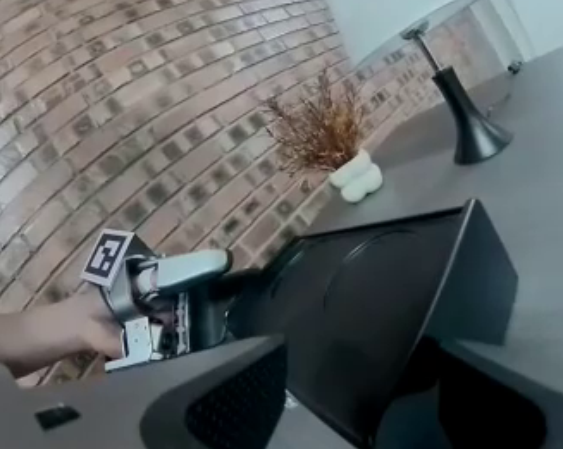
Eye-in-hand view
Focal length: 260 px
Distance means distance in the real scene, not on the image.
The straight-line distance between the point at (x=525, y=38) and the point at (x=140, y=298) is 3596 mm.
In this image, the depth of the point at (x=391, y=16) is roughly 209 mm.
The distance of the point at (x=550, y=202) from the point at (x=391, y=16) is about 248 mm.
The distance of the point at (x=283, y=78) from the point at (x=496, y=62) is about 2820 mm.
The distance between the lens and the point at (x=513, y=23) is 1575 mm.
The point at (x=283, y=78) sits 805 mm from the camera.
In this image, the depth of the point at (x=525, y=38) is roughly 1572 mm.
